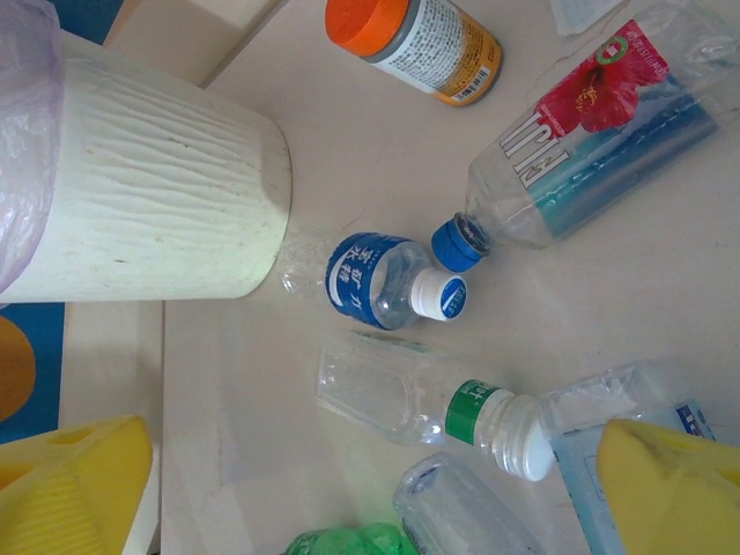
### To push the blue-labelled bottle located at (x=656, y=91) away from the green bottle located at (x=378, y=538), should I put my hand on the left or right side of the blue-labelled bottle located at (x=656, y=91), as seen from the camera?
Left.

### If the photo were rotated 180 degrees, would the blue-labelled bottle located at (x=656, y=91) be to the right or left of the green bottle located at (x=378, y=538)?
Left.

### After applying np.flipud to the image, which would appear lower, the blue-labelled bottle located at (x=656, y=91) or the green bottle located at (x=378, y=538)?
The blue-labelled bottle.

